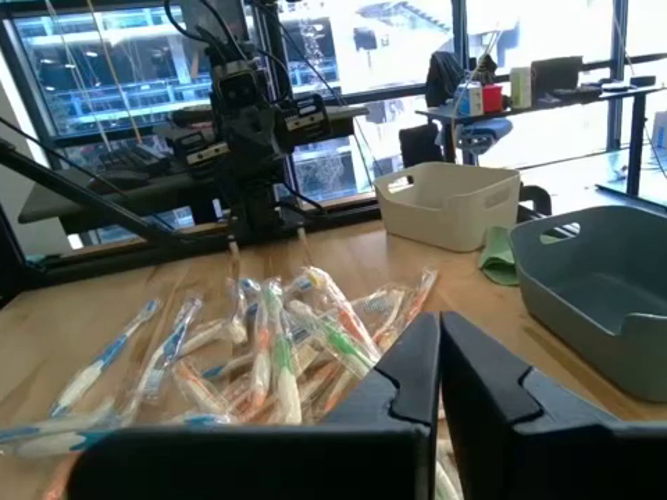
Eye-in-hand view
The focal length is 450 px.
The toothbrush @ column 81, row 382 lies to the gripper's left.
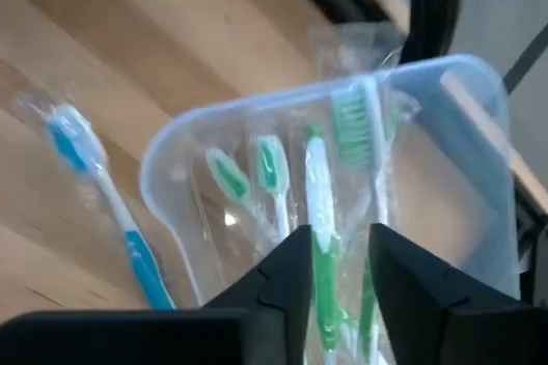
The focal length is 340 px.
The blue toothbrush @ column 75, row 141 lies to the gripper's left.
